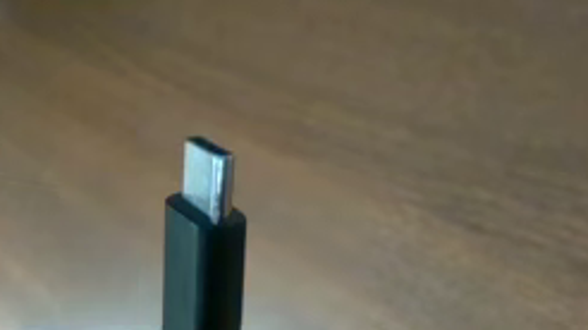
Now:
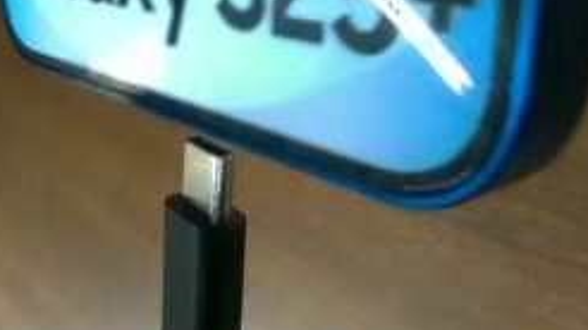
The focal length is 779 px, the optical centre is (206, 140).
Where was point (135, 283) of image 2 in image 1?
[109, 263]
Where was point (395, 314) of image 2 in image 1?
[362, 292]
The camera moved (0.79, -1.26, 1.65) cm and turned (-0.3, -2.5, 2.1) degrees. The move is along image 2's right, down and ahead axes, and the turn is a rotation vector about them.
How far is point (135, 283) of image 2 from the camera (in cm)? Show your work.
Match in image 1: (109, 263)
Lens distortion: small
Corrected for the turn = (109, 263) rotated by (0.3, 2.5, -2.1) degrees = (148, 261)
Parallax in y = 261 - 283 = -22 px
Pixels from centre = 261 - 140 = 121 px
Depth = (focal length × move down - pixels from centre × move ahead) / parallax = (779 × (-1.26) - 121 × 1.65) / (-22) = (-981.54 - 199.65) / (-22) = -1181.19 / (-22) = 53.7 cm
